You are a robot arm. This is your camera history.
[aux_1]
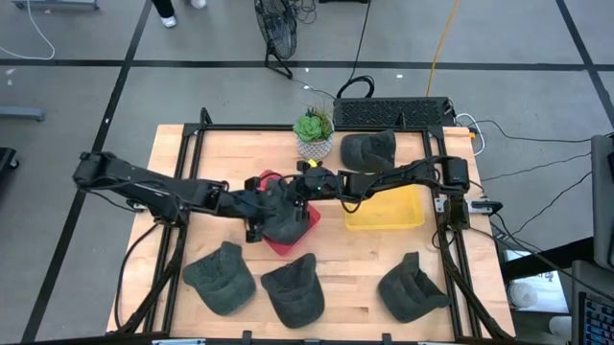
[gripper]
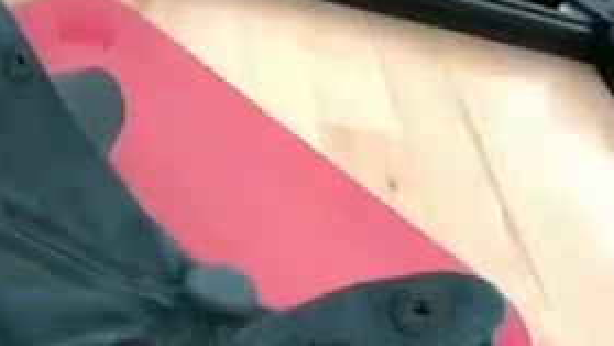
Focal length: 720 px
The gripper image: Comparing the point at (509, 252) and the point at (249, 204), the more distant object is the point at (509, 252).
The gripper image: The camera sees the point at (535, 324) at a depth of 0.31 meters.
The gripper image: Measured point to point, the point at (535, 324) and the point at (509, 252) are 0.04 meters apart.
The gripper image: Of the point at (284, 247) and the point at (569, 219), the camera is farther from the point at (569, 219).
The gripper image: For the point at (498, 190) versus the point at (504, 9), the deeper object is the point at (504, 9).
